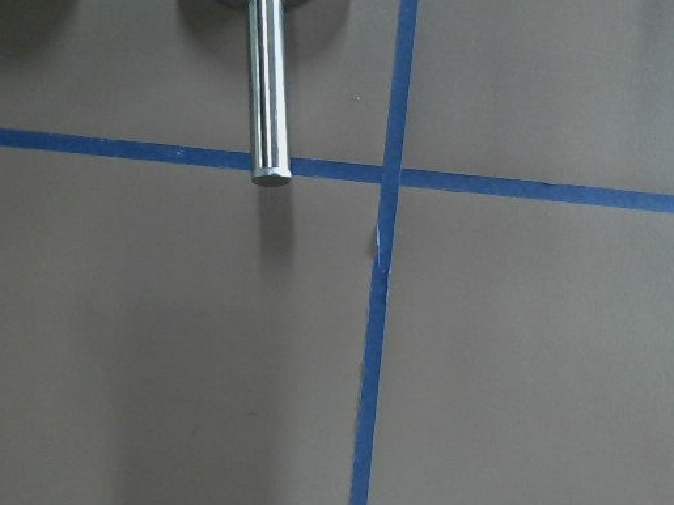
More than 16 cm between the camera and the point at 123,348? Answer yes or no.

yes

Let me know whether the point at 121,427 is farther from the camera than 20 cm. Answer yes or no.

yes

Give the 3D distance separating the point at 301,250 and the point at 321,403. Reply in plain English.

Measured in 3D, the distance from the point at 301,250 to the point at 321,403 is 8.5 cm.

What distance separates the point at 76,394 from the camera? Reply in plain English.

The distance from the camera to the point at 76,394 is 33.4 cm.

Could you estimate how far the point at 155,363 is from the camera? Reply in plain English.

From where the picture was taken, the point at 155,363 is about 33.4 cm away.

